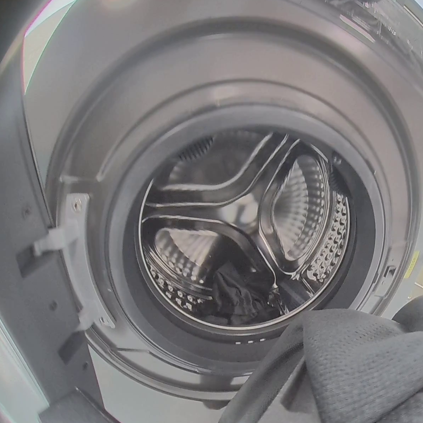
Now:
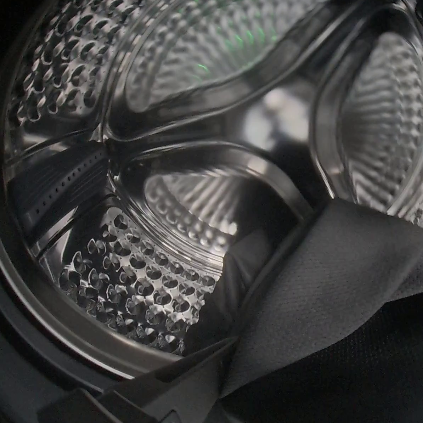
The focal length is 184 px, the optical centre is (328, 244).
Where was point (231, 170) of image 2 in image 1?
[216, 233]
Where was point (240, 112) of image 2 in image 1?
[224, 205]
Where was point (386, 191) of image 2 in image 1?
[300, 244]
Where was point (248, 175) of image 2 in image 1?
[225, 236]
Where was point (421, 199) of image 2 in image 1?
[321, 247]
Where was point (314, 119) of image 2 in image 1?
[260, 210]
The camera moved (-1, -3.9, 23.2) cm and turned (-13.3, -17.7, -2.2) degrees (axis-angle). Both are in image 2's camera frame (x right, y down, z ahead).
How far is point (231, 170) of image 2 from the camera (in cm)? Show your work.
In image 1: (216, 233)
Lens distortion: too large to triangulate
Estimated depth ≈ 20.4 cm
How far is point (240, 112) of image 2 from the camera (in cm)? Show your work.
In image 1: (224, 205)
Lens distortion: too large to triangulate
Estimated depth ≈ 16.3 cm
